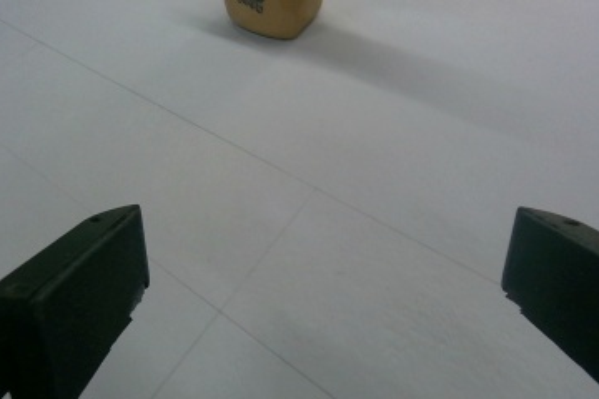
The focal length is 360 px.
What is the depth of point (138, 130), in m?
0.27
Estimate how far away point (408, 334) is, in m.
0.18
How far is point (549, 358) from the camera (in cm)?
16.9
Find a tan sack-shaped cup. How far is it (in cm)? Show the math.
Pixel: (277, 19)
Endpoints: (232, 19), (311, 19)
Size in pixels = 311 - 232 = 79 px
True size ≈ 6.9 cm
Distance from the camera = focal length · true size / size in pixels = 360 · 6.9 / 79 = 31.4 cm
